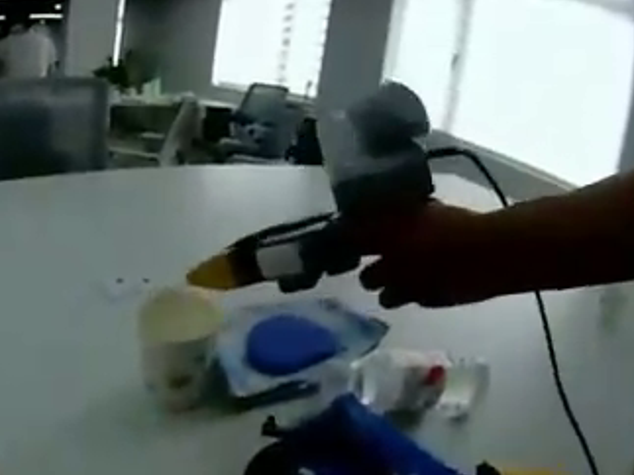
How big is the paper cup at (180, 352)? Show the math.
Real size ~ 10.4 cm
Edges: (180, 289), (180, 409)
Apparent size = 409 - 289 = 120 px
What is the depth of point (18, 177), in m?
0.974
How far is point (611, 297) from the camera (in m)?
0.637
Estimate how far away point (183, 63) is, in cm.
478.2
